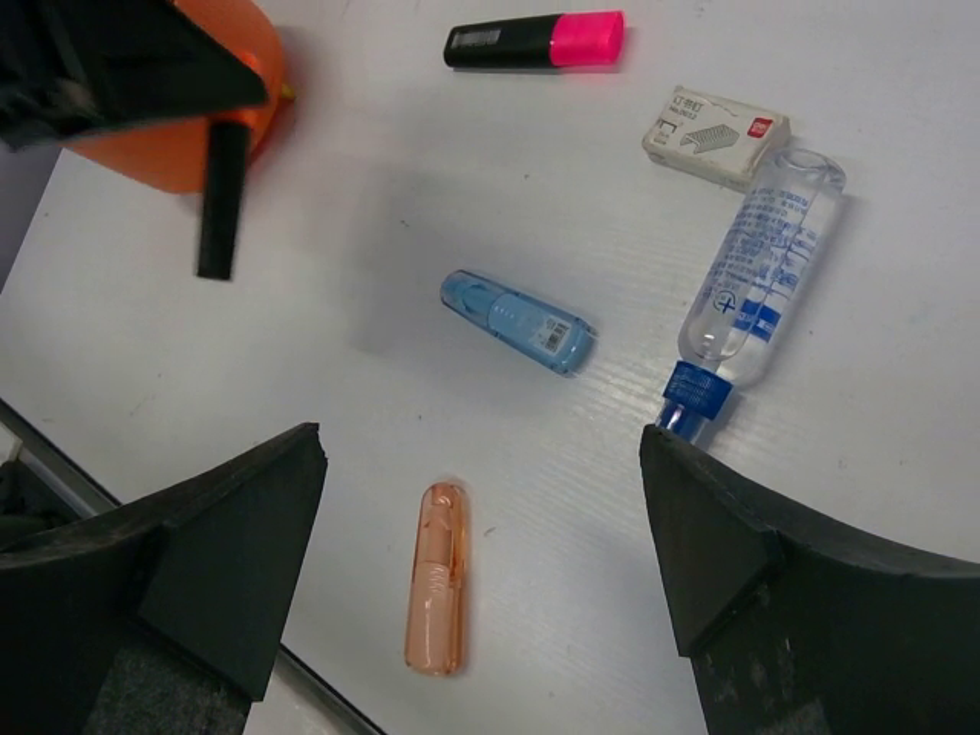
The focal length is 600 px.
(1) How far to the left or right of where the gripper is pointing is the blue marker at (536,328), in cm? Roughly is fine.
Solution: right: 2cm
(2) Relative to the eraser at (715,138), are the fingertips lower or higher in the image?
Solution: lower
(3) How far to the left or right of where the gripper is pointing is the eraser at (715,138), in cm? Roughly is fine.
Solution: right: 9cm
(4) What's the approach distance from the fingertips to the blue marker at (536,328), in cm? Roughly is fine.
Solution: around 11cm
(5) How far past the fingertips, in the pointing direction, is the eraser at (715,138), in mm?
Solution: around 155mm
